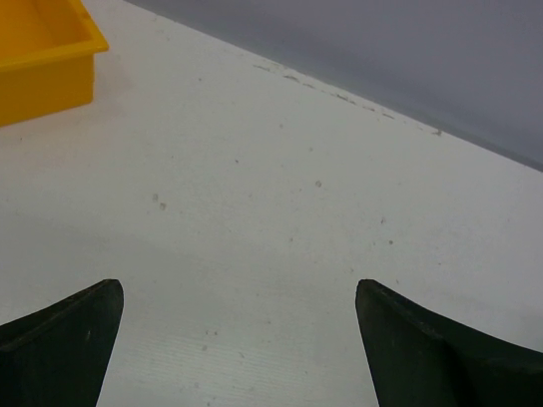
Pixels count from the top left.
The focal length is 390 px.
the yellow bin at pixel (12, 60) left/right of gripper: left
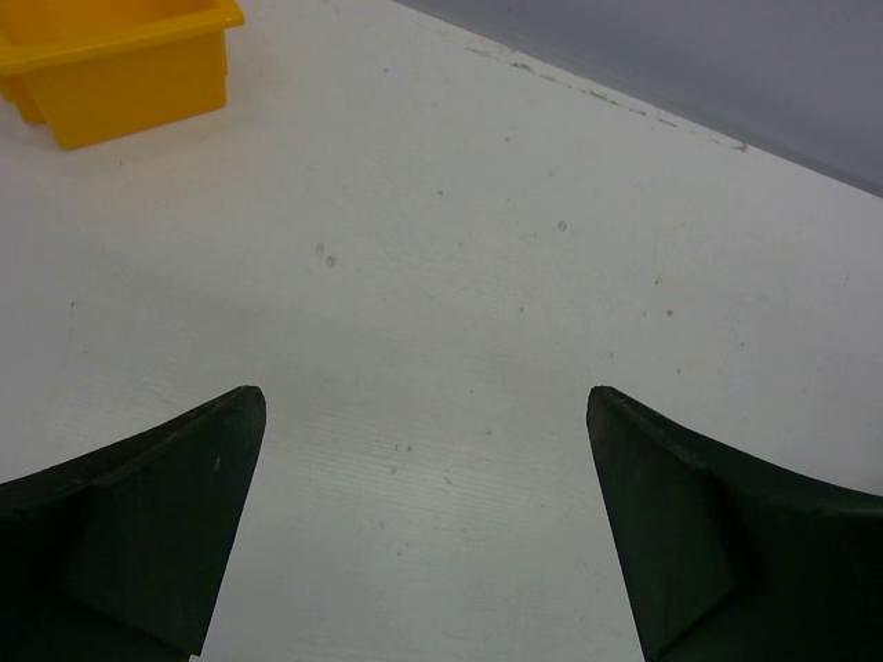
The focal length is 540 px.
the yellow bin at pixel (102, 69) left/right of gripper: left
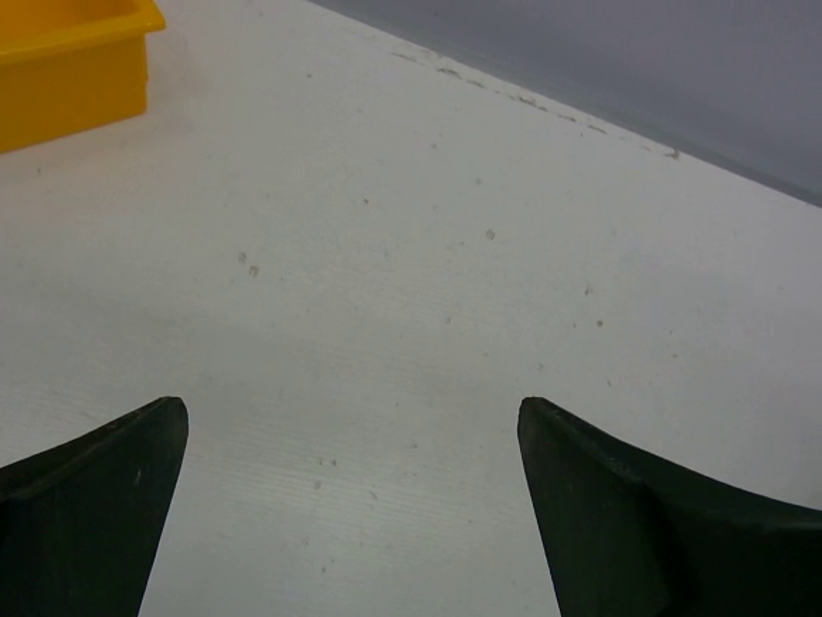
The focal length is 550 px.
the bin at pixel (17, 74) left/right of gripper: left
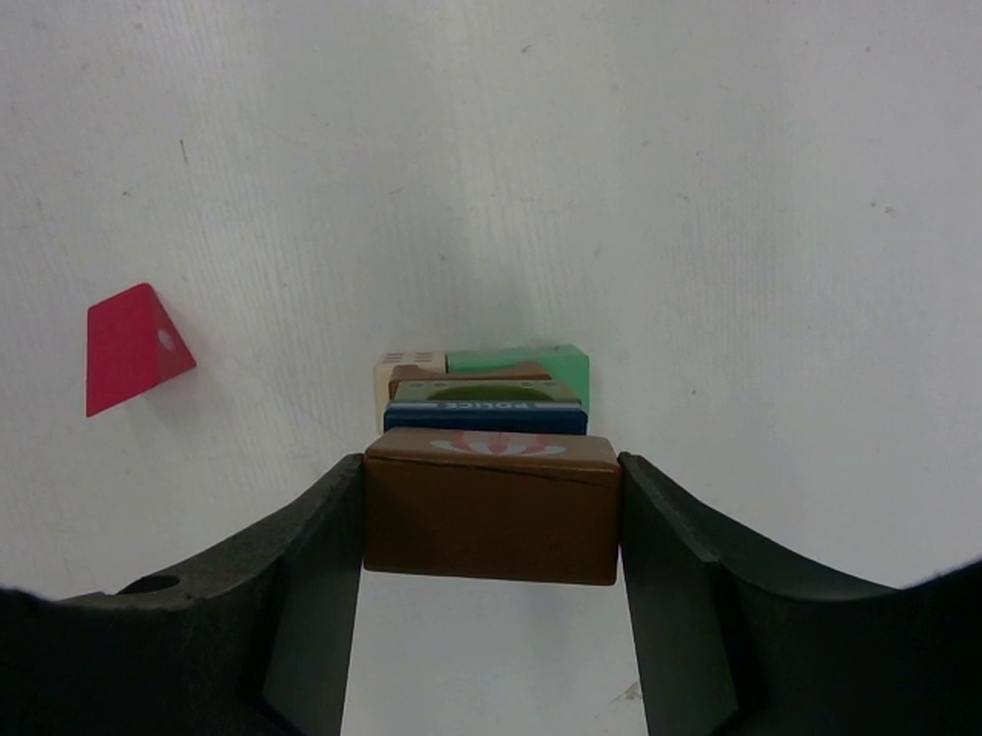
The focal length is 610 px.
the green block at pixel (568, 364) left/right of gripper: right
